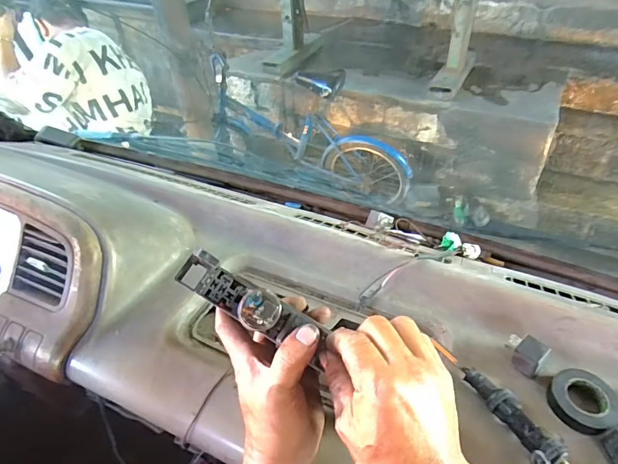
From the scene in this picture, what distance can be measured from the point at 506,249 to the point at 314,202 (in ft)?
0.99

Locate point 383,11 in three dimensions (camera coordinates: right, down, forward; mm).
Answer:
(460, -1346, 2450)

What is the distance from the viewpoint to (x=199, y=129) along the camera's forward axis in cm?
200.3

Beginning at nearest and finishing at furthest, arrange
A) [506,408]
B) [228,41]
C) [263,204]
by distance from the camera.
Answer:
[506,408]
[263,204]
[228,41]

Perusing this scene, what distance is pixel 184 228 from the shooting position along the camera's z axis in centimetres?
58.1

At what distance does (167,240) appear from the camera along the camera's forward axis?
0.55 metres

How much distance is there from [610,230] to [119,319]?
6.407 feet

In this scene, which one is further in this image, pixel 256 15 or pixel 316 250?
pixel 256 15

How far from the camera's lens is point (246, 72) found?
2.14 meters

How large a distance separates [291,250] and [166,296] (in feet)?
0.55

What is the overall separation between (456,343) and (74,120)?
1409 millimetres

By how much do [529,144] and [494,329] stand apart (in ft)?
4.81

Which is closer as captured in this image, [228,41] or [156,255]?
[156,255]

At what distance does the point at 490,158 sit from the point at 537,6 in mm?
954

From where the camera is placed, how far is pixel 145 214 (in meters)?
0.55

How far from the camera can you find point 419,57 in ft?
8.31

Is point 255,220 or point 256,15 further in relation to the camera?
point 256,15

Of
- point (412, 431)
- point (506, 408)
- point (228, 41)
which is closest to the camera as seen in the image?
point (412, 431)

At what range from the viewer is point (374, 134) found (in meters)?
1.99

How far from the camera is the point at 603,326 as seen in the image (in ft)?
1.35

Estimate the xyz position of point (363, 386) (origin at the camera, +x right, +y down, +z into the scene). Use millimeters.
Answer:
(38, 107, 280)

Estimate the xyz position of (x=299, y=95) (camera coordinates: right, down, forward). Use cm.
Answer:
(-4.4, -69.6, 205.9)

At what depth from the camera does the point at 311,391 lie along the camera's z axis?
37.1cm
